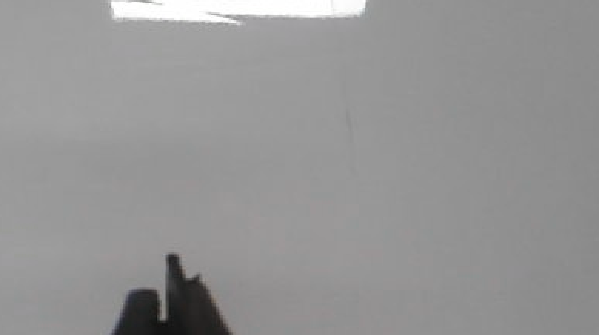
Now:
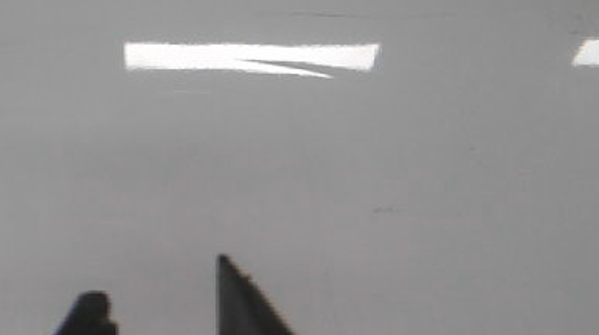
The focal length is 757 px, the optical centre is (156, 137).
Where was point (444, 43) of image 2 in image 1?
out of view
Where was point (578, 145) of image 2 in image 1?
out of view
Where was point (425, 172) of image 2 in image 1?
out of view
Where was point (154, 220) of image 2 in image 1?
out of view
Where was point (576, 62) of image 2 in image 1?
out of view
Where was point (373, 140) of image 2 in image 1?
out of view
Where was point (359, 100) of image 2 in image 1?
out of view
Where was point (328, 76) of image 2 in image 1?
out of view
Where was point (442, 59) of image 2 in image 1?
out of view
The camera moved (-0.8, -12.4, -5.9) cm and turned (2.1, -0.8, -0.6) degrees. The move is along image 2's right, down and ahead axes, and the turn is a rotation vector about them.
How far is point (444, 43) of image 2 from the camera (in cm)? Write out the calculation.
Match in image 1: out of view, so can't triangulate
Depth by eye ≈ 37.6 cm
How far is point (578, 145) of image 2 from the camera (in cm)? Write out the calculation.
Match in image 1: out of view, so can't triangulate
Depth by eye ≈ 37.4 cm
